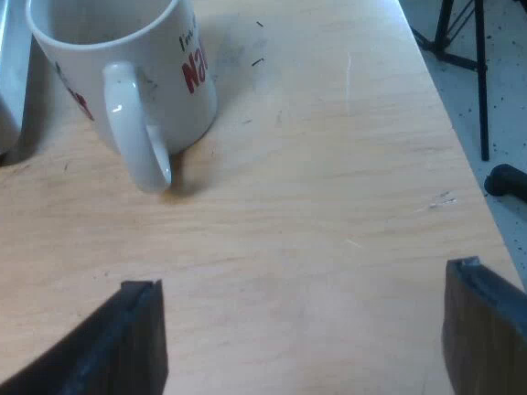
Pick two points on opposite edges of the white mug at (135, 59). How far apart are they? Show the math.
Real size: about 7.9 cm
Edges: (73, 98), (196, 23)
Size in the image = sqrt((196 - 73)^2 + (98 - 23)^2) = 144 px
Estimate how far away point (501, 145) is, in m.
1.244
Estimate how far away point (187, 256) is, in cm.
31.1
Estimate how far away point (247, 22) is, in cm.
41.1
